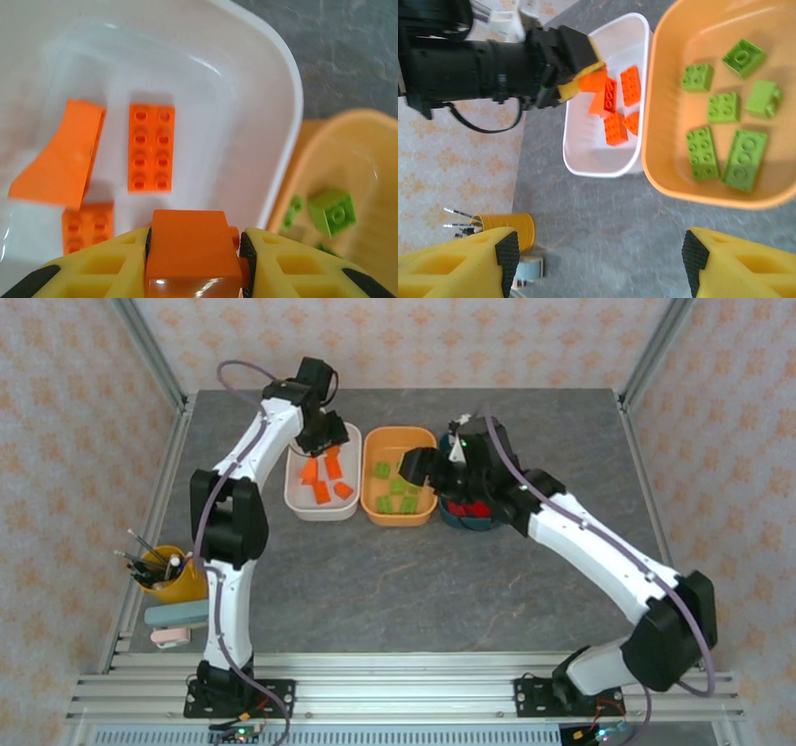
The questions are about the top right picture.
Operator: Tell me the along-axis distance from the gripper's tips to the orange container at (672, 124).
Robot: The orange container at (672, 124) is 23.9 centimeters ahead.
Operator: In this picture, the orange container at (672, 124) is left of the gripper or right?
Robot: Right, I think.
